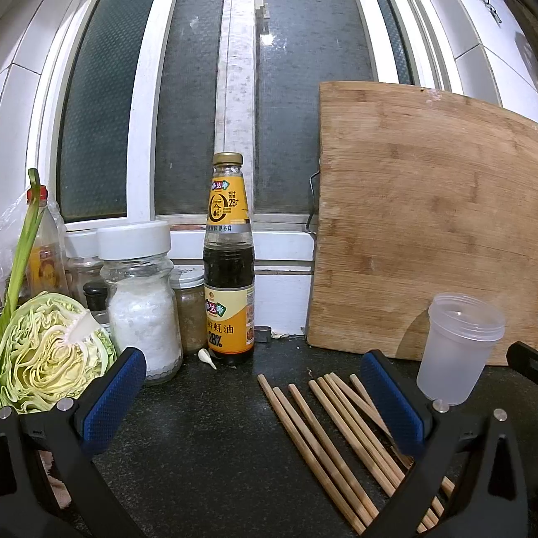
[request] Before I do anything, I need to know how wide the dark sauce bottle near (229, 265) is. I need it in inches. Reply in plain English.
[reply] Side to side, the width of the dark sauce bottle near (229, 265) is about 2.2 in.
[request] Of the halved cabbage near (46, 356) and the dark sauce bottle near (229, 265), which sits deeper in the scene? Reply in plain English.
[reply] For the halved cabbage near (46, 356) versus the dark sauce bottle near (229, 265), the deeper object is the dark sauce bottle.
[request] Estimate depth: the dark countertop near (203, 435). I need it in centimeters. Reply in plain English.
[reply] From the viewpoint of this photo, the dark countertop near (203, 435) is 19.1 cm away.
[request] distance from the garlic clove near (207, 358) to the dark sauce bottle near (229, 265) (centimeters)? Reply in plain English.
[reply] Straight-line distance, the garlic clove near (207, 358) to the dark sauce bottle near (229, 265): 12.2 cm.
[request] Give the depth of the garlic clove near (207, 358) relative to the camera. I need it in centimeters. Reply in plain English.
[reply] Seen from the camera, the garlic clove near (207, 358) lies at a depth of 30.1 cm.
